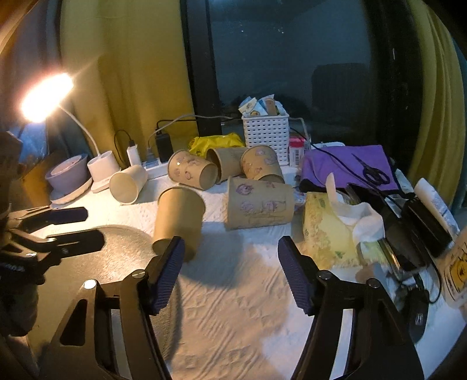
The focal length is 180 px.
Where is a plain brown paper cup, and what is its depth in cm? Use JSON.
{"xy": [180, 207], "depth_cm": 20.7}
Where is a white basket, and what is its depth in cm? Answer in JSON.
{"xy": [270, 131], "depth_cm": 35.7}
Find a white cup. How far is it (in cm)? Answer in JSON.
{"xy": [125, 185], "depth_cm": 32.7}
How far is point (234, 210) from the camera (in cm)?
20.8
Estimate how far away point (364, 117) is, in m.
0.649
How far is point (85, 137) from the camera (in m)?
0.392
